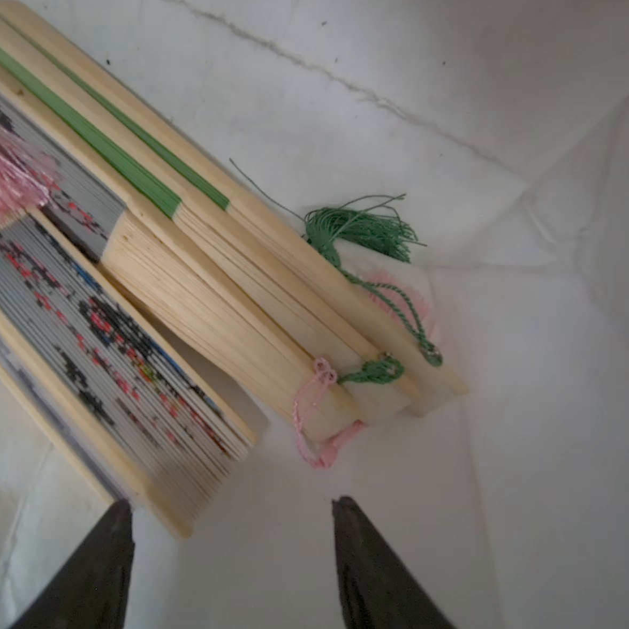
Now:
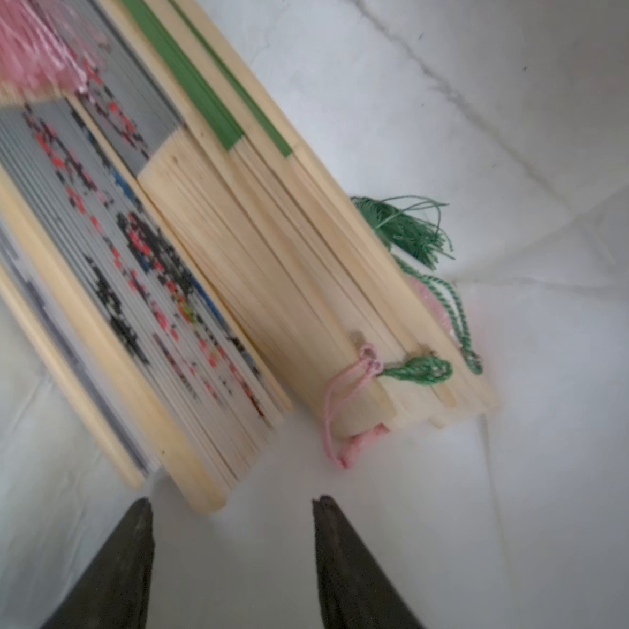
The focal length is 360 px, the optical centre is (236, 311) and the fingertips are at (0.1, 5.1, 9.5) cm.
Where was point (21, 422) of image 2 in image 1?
[43, 468]
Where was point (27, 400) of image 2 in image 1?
[46, 450]
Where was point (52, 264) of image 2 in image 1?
[28, 357]
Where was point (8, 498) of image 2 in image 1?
[39, 527]
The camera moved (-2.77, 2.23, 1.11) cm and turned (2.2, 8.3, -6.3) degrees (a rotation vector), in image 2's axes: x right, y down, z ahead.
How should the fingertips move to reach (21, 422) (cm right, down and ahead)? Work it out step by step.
In image 1: (43, 468)
Lens distortion: small
Without the rotation = (43, 468) rotated by (-2.2, -8.3, 6.3) degrees = (-54, 474)
Disparity in x = -54 - 21 = -75 px
Pixels from centre = -54 - 236 = -290 px
Depth = (focal length * move right - pixels from centre * move ahead) / disparity = (360 * (-2.77) - (-290) * 1.11) / (-75) = (-997.2 - (-321.9)) / (-75) = -675.3 / (-75) = 9.0 cm
Right of the camera: about -5.4 cm
Down from the camera: about 2.6 cm
From the fingertips = (right, down, depth) - fingertips = (-5.4, 2.6, 9.0) - (0.1, 5.1, 9.5) = (-5.5, -2.5, -0.5) cm
Is that point where the fingertips would close? no
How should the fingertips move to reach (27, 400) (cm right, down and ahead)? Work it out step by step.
In image 1: (46, 450)
Lens distortion: small
Without the rotation = (46, 450) rotated by (-2.2, -8.3, 6.3) degrees = (-48, 453)
Disparity in x = -48 - 27 = -75 px
Pixels from centre = -48 - 236 = -284 px
Depth = (focal length * move right - pixels from centre * move ahead) / disparity = (360 * (-2.77) - (-284) * 1.11) / (-75) = (-997.2 - (-315.24)) / (-75) = -681.96 / (-75) = 9.1 cm
Right of the camera = (x - centre x) * depth / focal length = (27 - 236) * 9.1 / 360 = -5.3 cm
Down from the camera = (y - centre y) * depth / focal length = (400 - 311) * 9.1 / 360 = 2.2 cm
From the fingertips = (right, down, depth) - fingertips = (-5.3, 2.2, 9.1) - (0.1, 5.1, 9.5) = (-5.4, -2.9, -0.4) cm
Is that point where the fingertips would close? no
